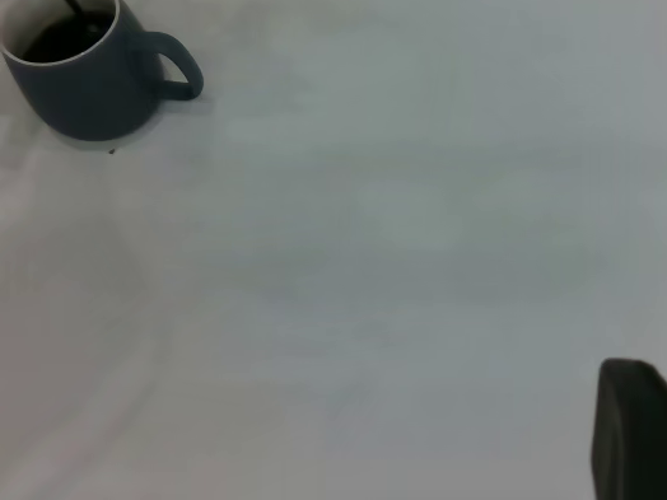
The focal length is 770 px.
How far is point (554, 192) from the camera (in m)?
0.54
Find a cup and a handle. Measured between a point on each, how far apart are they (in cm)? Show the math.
Cup: at (94, 96), depth ≈ 52.5 cm
Handle: at (159, 42), depth ≈ 53.9 cm
Offset in the image plane ≈ 5.5 cm
Depth offset = 53.9 − 52.5 = 1.4 cm
Distance = √(offset in the image plane² + depth offset²) = √(5.5² + 1.4²) = 5.7 cm
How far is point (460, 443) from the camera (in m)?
0.45
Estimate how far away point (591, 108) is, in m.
0.57
